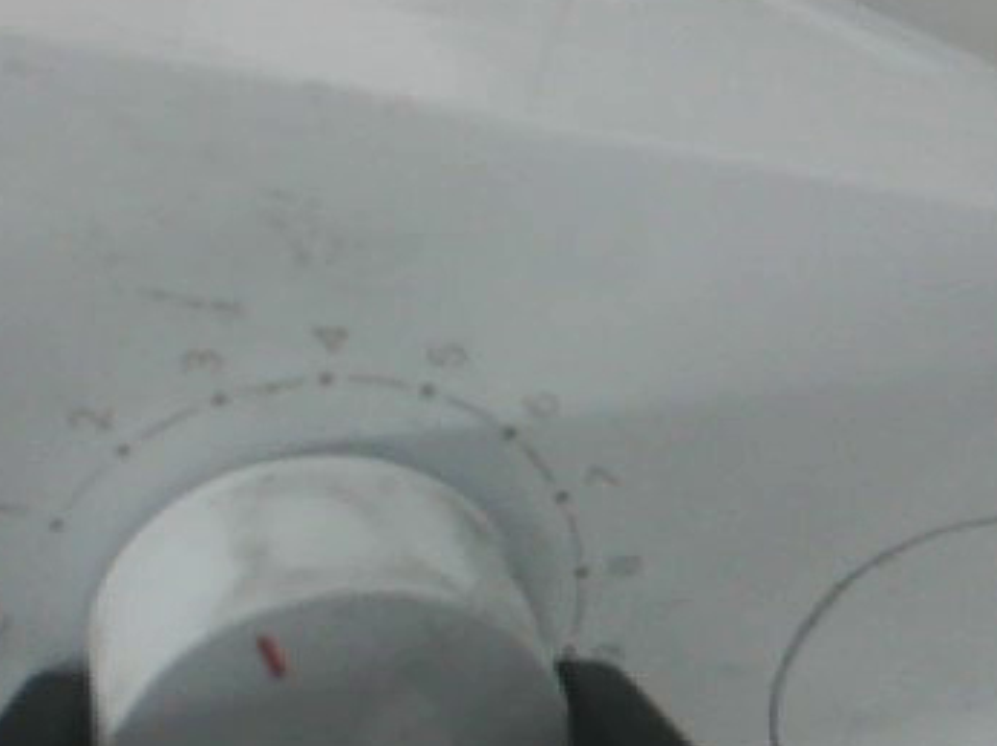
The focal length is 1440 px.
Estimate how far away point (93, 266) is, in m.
0.103
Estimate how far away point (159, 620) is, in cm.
10.4
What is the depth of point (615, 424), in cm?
11.7
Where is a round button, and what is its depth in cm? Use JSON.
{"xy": [332, 707], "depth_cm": 10.3}
